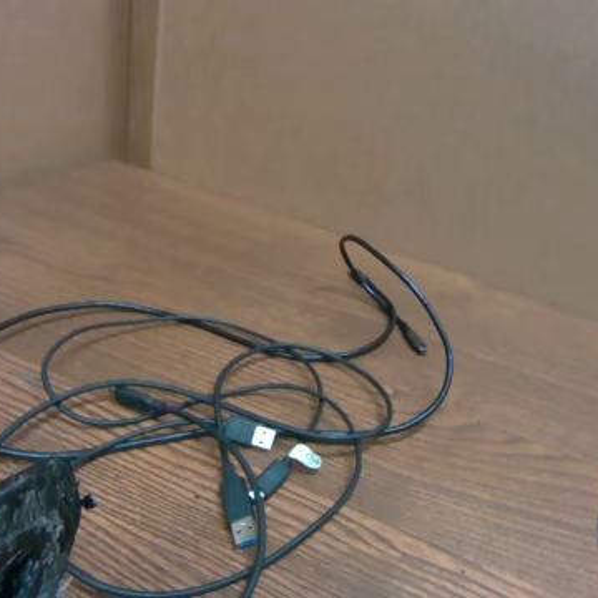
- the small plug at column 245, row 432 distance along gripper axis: 19.1 centimetres.
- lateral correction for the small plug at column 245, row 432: Left.
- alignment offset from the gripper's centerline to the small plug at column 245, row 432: Left 6.3 centimetres, then down 14.7 centimetres.
